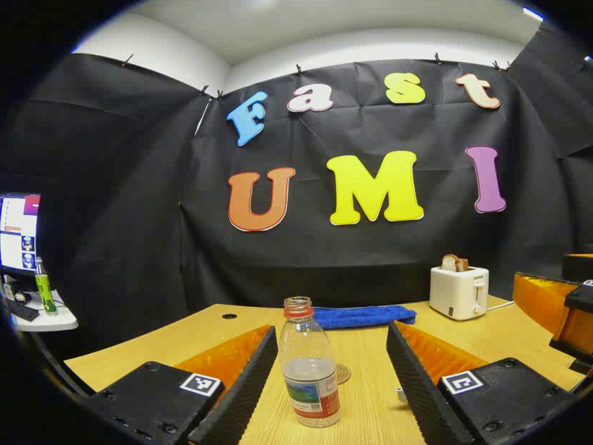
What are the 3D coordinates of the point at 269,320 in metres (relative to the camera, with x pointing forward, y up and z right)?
(0.623, -0.334, -0.093)

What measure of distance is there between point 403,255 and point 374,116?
0.645 meters

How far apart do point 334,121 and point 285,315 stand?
88.8 centimetres

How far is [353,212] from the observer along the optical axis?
0.742 m

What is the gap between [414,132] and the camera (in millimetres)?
731

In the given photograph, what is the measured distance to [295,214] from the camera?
2.615ft

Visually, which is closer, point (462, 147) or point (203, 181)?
point (462, 147)

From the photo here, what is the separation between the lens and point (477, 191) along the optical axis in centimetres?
61.1

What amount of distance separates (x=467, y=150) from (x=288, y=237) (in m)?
0.783

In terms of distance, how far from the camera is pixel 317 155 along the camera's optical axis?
83.1cm

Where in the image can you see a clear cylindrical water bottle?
(309, 364)

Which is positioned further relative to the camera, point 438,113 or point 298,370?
point 438,113

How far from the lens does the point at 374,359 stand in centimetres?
33.4

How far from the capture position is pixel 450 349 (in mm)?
81

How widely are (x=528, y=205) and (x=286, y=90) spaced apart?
126.0 cm

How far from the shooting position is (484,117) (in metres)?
0.613

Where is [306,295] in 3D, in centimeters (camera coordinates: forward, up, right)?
(74.1, -28.4, 2.8)
